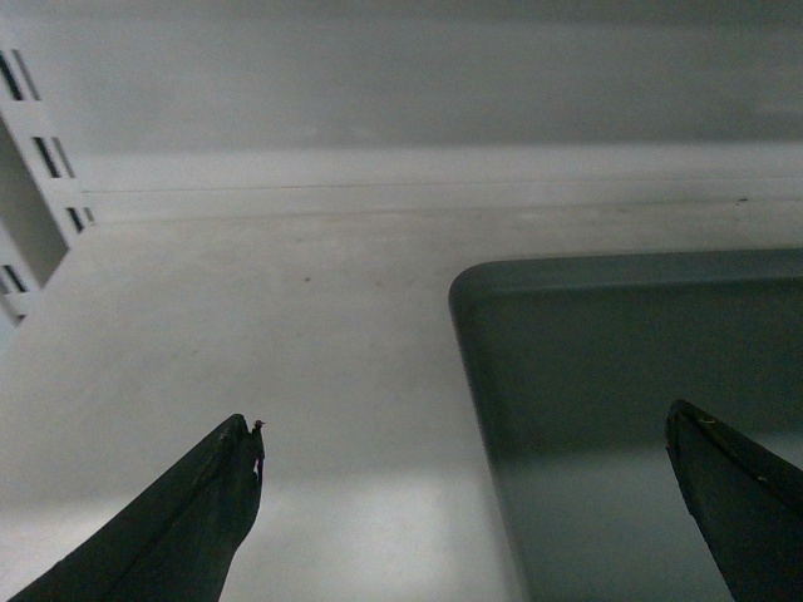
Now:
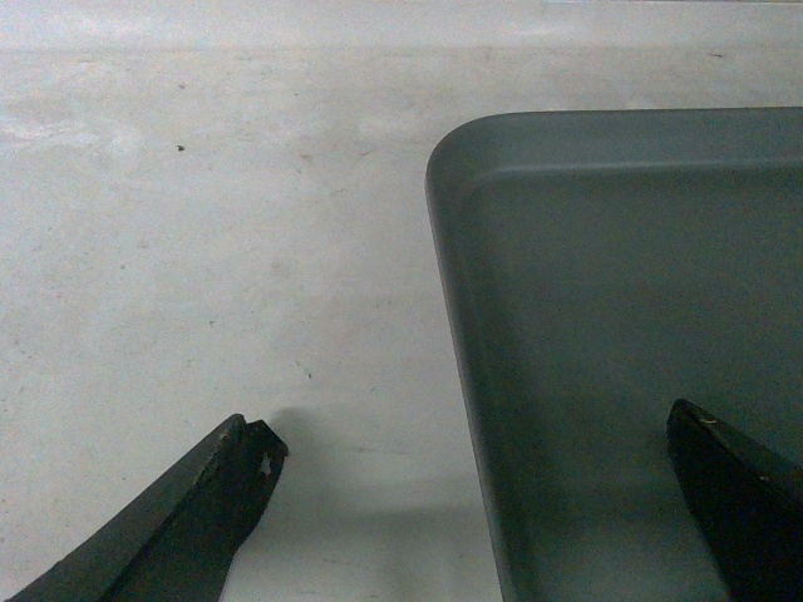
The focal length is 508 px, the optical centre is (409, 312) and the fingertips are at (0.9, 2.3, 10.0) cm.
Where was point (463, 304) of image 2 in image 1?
[471, 364]
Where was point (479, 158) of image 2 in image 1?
[476, 285]
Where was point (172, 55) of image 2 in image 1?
[287, 219]
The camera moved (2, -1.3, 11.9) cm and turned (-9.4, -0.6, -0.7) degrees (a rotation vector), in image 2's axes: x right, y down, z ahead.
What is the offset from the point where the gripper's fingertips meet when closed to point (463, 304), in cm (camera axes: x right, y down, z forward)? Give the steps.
Match in image 1: (471, 364)
Lens distortion: small
Without the rotation = (471, 364) rotated by (9.4, 0.6, 0.7) degrees = (476, 281)
Disparity in y = 281 - 304 = -23 px
Pixels from centre = 281 - 312 = -31 px
Depth = (focal length · move down - pixels from centre · move ahead) / disparity = (508 · (-1.3) - (-31) · 11.9) / (-23) = (-660.4 - (-368.9)) / (-23) = -291.5 / (-23) = 12.7 cm
Right of the camera = (x - centre x) · depth / focal length = (463 - 409) · 12.7 / 508 = 1.3 cm
Down from the camera = (y - centre y) · depth / focal length = (304 - 312) · 12.7 / 508 = -0.2 cm
Offset = (right, down, depth) - fingertips = (1.3, -0.2, 12.7) - (0.9, 2.3, 10.0) = (0.4, -2.5, 2.7) cm
Would the fingertips close on that exact spot? no
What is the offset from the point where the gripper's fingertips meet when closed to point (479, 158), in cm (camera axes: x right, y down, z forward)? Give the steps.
Match in image 1: (476, 285)
Lens distortion: small
Without the rotation = (476, 285) rotated by (9.4, 0.6, 0.7) degrees = (484, 201)
Disparity in y = 201 - 158 = 43 px
Pixels from centre = 201 - 312 = -111 px
Depth = (focal length · move down - pixels from centre · move ahead) / disparity = (508 · (-1.3) - (-111) · 11.9) / 43 = (-660.4 - (-1320.9)) / 43 = 660.5 / 43 = 15.4 cm
Right of the camera = (x - centre x) · depth / focal length = (479 - 409) · 15.4 / 508 = 2.1 cm
Down from the camera = (y - centre y) · depth / focal length = (158 - 312) · 15.4 / 508 = -4.7 cm
Offset = (right, down, depth) - fingertips = (2.1, -4.7, 15.4) - (0.9, 2.3, 10.0) = (1.2, -7.0, 5.4) cm
Would the fingertips close on that exact spot? no
